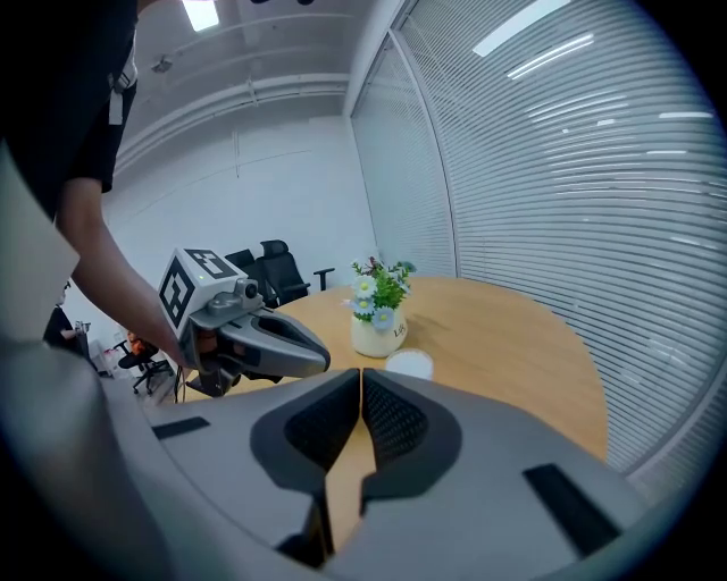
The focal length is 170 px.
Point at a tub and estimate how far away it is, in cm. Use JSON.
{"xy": [409, 363], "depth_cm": 19.6}
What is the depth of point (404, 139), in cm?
85.1
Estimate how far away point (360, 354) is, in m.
0.34
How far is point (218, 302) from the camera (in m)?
0.14
